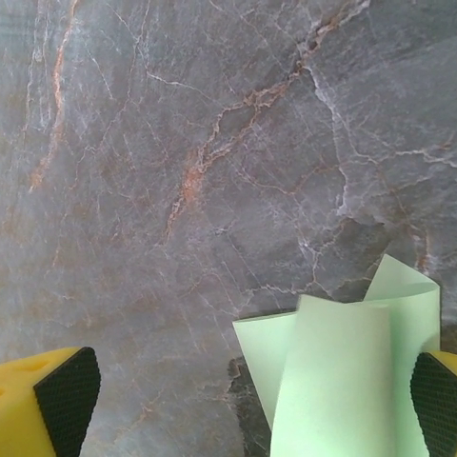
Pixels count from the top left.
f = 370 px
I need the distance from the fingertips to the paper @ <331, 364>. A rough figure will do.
2 cm.
